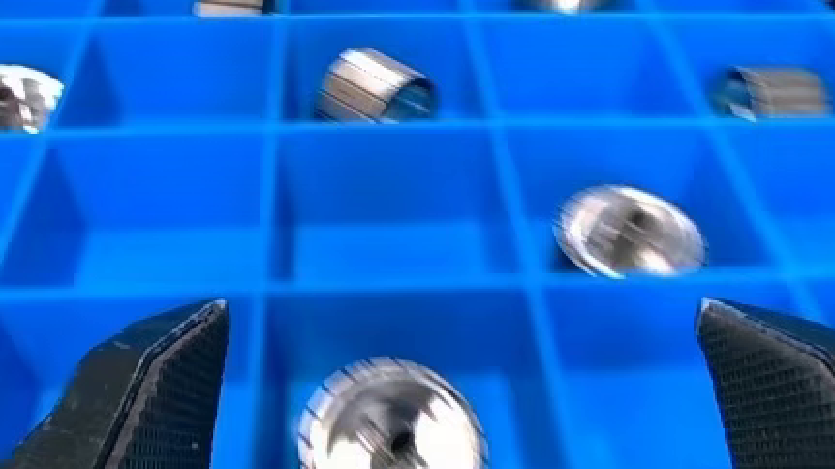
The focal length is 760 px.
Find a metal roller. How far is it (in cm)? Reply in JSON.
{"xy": [369, 86], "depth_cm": 19.7}
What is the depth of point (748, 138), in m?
0.191
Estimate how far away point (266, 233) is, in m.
0.169
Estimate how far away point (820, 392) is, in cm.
7.5
